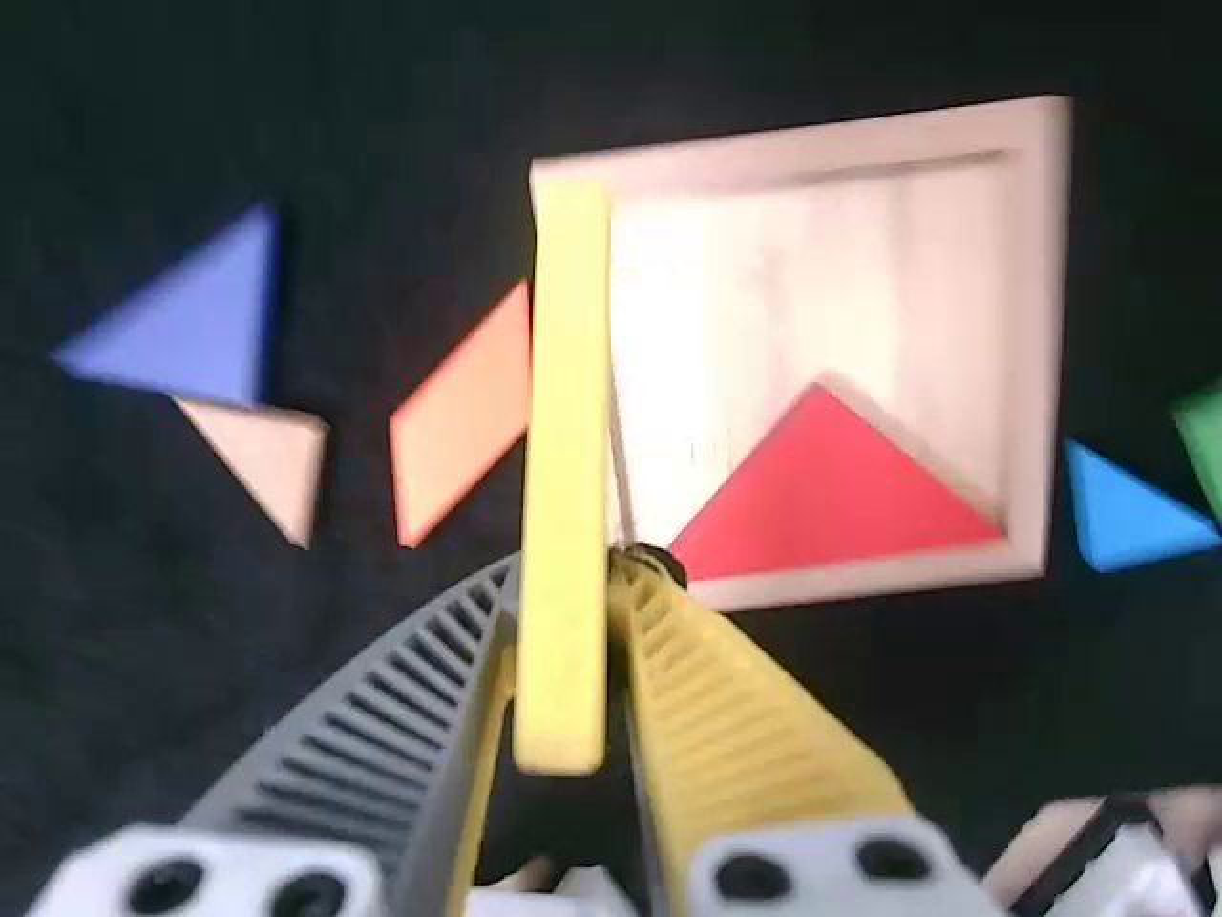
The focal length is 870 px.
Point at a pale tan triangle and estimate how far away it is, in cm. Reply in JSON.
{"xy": [264, 465], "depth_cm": 22.1}
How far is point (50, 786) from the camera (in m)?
0.262
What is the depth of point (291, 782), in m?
0.084
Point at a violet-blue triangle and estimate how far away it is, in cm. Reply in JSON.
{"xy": [182, 325], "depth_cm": 20.9}
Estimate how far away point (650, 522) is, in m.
0.233
